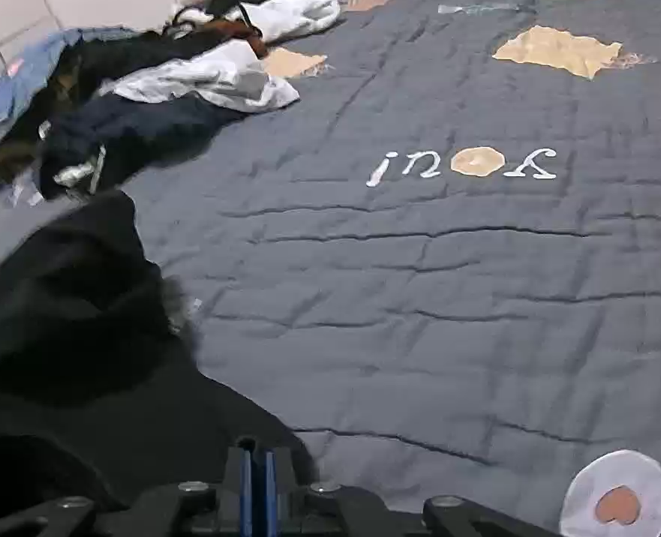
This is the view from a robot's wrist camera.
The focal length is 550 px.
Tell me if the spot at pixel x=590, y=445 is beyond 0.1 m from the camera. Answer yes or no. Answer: yes
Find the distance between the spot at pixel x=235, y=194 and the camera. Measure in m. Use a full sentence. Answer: Looking through the camera, the spot at pixel x=235, y=194 is about 0.613 m away.
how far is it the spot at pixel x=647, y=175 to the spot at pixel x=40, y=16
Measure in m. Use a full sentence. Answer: The spot at pixel x=647, y=175 and the spot at pixel x=40, y=16 are 2.548 m apart.
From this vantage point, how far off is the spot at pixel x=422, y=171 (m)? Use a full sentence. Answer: The spot at pixel x=422, y=171 has a depth from the camera of 0.568 m.
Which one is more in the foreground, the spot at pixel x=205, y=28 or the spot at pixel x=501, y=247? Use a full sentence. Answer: When the spot at pixel x=205, y=28 and the spot at pixel x=501, y=247 are compared by distance to the camera, the closer is the spot at pixel x=501, y=247.
